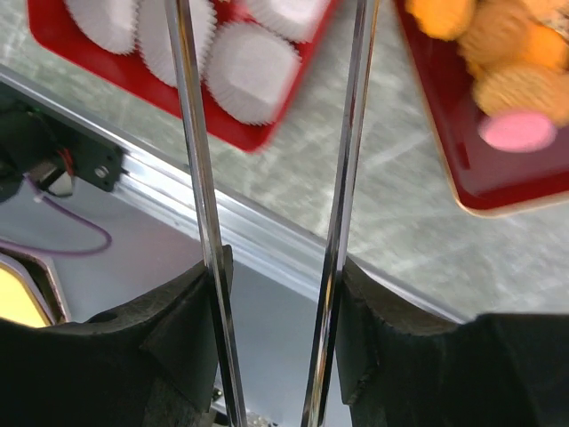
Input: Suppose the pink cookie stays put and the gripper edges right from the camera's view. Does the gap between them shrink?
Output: yes
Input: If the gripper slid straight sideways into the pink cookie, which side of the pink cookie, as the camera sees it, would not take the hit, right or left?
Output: right
